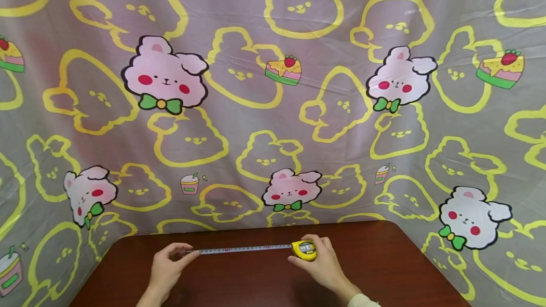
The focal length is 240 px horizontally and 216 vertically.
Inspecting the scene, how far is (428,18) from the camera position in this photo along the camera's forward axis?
2.102 feet

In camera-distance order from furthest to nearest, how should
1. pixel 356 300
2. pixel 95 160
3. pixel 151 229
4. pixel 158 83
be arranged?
pixel 151 229 > pixel 95 160 > pixel 158 83 > pixel 356 300

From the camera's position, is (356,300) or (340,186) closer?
(356,300)

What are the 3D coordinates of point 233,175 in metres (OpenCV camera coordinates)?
(-0.120, 0.073, 0.735)

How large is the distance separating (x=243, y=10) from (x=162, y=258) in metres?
0.636

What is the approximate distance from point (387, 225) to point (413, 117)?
455 millimetres

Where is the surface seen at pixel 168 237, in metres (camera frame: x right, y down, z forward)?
(-0.369, 0.329, 0.848)

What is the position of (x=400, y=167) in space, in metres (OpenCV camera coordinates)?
(0.421, 0.052, 0.809)

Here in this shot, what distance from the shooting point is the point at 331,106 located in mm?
663

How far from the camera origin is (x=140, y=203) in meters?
0.762

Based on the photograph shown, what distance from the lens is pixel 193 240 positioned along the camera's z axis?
83.9cm

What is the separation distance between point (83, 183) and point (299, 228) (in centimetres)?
69.4

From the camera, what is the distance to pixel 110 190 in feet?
2.409

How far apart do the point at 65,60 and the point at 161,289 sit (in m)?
0.595

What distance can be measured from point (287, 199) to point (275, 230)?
16.0cm

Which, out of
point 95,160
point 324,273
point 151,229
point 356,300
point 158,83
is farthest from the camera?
point 151,229

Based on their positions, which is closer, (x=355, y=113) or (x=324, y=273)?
(x=324, y=273)

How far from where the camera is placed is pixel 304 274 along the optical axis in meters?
0.677

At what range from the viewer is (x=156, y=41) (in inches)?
22.35

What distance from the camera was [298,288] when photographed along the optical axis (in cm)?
63.7

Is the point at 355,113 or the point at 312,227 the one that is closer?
the point at 355,113

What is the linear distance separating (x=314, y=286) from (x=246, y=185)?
36.7cm

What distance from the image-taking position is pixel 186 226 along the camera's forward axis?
32.91 inches
